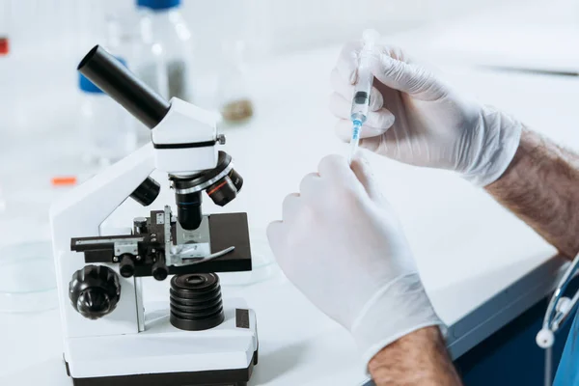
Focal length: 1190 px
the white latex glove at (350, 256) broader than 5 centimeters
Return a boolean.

True

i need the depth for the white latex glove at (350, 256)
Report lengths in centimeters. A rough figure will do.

I'd say 93 centimeters.

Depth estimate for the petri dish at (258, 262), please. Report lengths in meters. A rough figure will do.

It's 1.11 meters away.

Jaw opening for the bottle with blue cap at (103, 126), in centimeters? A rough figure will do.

Best guess: 6 centimeters.

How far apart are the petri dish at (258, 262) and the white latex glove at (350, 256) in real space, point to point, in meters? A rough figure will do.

Somewhere around 0.20 meters.

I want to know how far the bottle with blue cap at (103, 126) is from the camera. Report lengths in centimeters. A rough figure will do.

Roughly 140 centimeters.

